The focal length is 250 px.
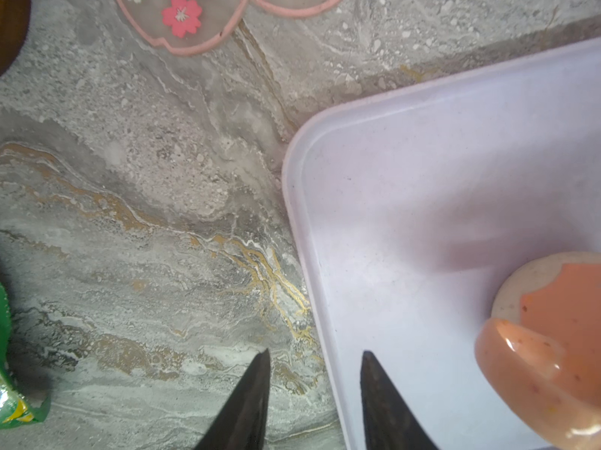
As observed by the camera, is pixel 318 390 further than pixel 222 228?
Yes

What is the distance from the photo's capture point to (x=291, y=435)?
0.644 ft

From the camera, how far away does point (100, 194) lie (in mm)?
152

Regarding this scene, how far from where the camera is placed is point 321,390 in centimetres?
18.4

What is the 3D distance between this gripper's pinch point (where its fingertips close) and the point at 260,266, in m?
0.075

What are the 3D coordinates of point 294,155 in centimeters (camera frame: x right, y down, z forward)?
(-0.3, -3.4, 13.1)

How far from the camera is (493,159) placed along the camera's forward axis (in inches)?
5.30

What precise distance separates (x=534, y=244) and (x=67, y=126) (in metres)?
0.275

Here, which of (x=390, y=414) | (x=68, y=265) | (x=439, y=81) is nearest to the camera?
(x=390, y=414)

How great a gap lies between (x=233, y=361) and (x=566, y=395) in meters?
0.171

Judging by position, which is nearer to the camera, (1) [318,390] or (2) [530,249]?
(2) [530,249]

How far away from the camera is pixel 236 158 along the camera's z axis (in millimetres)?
144

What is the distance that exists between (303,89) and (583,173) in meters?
0.165

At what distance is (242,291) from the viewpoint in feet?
0.542

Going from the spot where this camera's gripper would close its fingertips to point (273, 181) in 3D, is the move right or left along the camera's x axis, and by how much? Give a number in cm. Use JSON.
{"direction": "left", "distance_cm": 2.1}

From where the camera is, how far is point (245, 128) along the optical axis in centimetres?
13.9

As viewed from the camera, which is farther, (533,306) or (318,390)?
(318,390)

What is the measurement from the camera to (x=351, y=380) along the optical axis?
0.580ft

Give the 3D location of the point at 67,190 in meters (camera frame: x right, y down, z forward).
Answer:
(-0.132, -0.019, 0.152)

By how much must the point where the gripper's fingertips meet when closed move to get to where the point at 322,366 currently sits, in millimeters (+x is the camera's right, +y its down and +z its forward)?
(10, 44, 83)

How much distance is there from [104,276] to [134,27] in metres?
0.132

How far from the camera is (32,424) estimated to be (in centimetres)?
20.0

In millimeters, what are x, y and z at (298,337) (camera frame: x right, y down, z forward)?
(-1, 71, 173)

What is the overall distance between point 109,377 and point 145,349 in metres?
0.035

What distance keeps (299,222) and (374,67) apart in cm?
8.6

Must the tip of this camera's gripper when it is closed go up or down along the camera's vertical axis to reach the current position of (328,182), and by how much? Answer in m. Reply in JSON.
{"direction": "up", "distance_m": 0.071}

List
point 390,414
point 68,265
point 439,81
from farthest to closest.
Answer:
point 68,265 → point 439,81 → point 390,414
